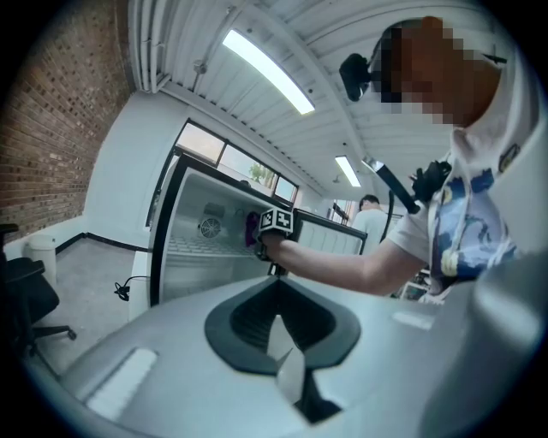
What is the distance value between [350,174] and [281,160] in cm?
160.4

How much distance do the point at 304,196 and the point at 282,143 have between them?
1835mm

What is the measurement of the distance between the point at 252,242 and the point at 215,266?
21.1cm

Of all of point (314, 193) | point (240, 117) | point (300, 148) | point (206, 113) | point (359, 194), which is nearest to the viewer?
point (206, 113)

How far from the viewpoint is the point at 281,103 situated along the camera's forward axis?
59.82 inches

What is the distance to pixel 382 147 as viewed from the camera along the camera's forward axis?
1.61 meters

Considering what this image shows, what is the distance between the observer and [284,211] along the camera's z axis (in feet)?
1.25

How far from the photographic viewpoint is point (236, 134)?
7.590 ft

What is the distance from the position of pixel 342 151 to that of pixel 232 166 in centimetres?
224.0

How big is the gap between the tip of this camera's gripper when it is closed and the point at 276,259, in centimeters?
25.1

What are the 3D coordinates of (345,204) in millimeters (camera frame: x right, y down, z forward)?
(2493, -312, 4243)

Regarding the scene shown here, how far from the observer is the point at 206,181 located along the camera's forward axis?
269 mm

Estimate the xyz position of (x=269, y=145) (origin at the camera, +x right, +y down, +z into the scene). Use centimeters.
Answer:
(-13.0, -151.6, 268.4)

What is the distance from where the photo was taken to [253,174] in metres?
2.98

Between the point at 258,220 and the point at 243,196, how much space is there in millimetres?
165

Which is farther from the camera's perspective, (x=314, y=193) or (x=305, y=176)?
(x=314, y=193)

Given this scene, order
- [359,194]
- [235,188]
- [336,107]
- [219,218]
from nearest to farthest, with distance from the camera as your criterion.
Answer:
[235,188] → [219,218] → [336,107] → [359,194]

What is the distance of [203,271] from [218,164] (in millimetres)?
2434

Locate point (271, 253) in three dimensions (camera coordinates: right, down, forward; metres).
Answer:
(-0.012, 0.115, 0.361)

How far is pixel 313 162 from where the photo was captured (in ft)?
9.66

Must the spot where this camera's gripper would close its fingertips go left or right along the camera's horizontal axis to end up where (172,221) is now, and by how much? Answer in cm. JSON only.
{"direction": "left", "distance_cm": 21.2}

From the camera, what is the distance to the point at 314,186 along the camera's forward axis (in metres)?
3.99

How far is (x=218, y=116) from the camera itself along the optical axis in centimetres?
187.3

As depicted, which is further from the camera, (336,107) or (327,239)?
(336,107)

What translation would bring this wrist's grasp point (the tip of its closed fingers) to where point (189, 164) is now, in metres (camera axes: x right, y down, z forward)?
(-0.178, -0.151, 0.111)

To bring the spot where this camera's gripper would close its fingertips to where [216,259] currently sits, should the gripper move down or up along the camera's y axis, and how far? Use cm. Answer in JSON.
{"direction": "down", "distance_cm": 14.5}

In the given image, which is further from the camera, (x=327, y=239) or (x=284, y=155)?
(x=284, y=155)
